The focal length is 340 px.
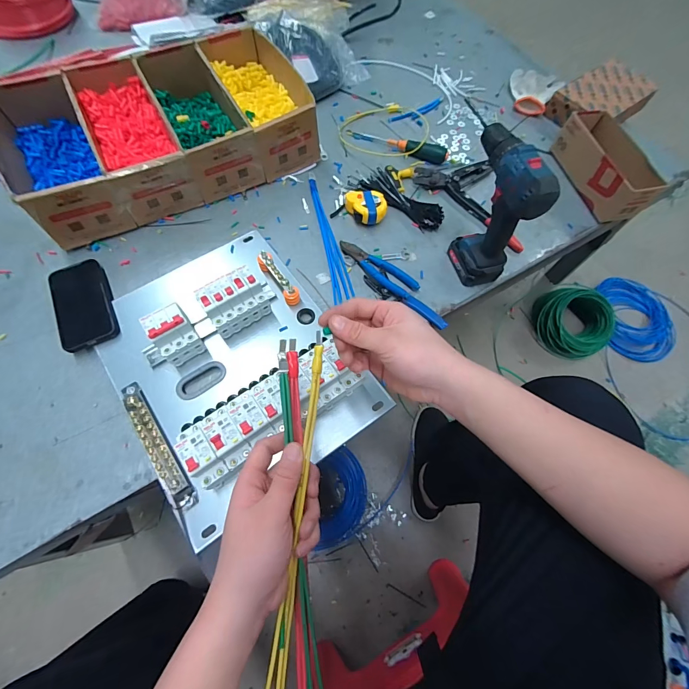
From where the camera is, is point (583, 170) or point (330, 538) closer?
point (583, 170)

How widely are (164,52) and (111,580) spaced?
114.1cm

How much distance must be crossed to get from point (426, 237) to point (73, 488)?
70.1 centimetres

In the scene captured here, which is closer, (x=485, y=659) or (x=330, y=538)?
(x=485, y=659)

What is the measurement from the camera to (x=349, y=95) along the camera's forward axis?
0.87m

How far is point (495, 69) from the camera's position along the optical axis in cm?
94.9

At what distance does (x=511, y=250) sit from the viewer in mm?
685

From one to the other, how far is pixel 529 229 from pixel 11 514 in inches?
38.66

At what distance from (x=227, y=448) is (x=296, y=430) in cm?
12.8

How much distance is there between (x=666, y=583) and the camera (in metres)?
0.30

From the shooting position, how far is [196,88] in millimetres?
782

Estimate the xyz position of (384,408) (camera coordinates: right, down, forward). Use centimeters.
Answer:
(6.0, 9.7, 51.9)

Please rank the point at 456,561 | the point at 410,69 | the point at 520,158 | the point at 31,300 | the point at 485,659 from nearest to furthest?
the point at 485,659, the point at 520,158, the point at 31,300, the point at 456,561, the point at 410,69

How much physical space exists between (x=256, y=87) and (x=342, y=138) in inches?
9.17

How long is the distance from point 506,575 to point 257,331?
46.6cm

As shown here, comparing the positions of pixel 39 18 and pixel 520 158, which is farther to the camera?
pixel 39 18

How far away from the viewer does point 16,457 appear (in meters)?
0.48

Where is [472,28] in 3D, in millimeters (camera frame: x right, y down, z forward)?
(383, -951, 1034)

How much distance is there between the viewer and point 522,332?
44.67 inches

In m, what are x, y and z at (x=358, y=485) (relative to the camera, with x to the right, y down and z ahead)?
(0.036, 0.366, 0.893)

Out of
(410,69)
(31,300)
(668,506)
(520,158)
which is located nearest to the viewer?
(668,506)

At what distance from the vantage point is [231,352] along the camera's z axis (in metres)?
0.55

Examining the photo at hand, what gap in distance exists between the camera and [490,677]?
37.3 cm
